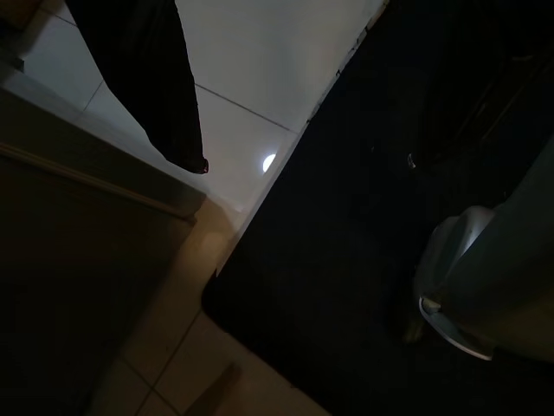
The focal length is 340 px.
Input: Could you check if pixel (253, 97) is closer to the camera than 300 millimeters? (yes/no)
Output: no
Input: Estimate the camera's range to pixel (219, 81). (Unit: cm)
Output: 75.2 centimeters
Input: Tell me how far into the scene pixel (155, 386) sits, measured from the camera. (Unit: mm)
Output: 655 millimeters
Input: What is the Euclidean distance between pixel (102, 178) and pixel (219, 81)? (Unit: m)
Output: 0.404 meters
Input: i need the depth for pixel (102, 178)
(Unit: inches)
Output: 17.5 inches
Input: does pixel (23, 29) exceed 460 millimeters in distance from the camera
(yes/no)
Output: yes
